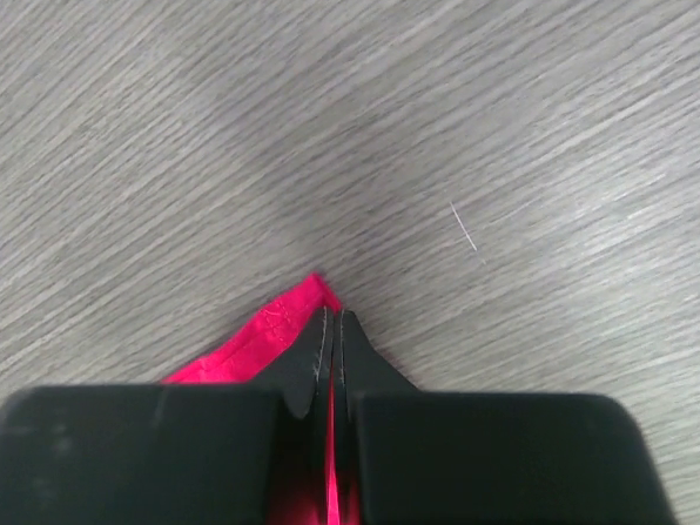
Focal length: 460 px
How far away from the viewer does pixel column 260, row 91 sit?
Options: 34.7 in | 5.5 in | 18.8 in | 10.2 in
5.5 in
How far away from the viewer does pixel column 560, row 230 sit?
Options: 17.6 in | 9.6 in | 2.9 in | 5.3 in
5.3 in
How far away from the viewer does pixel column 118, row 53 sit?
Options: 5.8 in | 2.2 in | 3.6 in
5.8 in
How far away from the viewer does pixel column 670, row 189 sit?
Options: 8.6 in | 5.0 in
5.0 in
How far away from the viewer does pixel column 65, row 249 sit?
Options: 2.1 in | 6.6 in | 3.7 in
6.6 in
